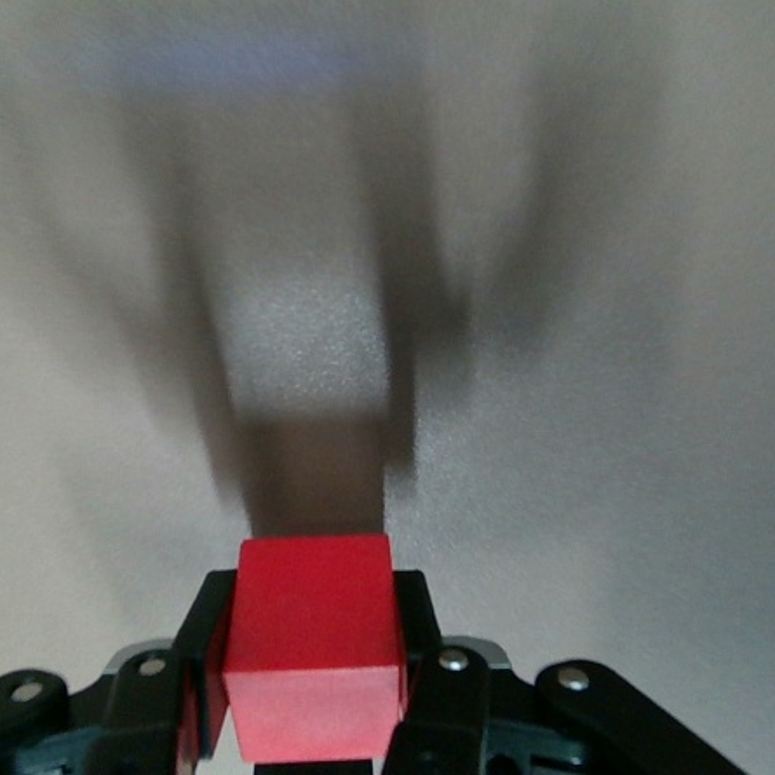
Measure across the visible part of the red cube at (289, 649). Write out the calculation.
Physical span ≈ 3.4 cm
Endpoints: (228, 652), (402, 646)
Span in pixels = √((402 − 228)² + (652 − 646)²) = 174 px
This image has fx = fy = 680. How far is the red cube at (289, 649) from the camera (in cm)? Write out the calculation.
Distance from the camera = focal length × physical span ÷ span in pixels = 680 × 3.4 ÷ 174 = 13.3 cm
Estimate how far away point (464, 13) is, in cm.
12.0
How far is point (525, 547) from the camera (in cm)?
18.9
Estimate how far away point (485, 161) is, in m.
0.13
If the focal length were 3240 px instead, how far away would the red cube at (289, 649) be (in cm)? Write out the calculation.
Distance from the camera = focal length × physical span ÷ span in pixels = 3240 × 3.4 ÷ 174 = 63.3 cm
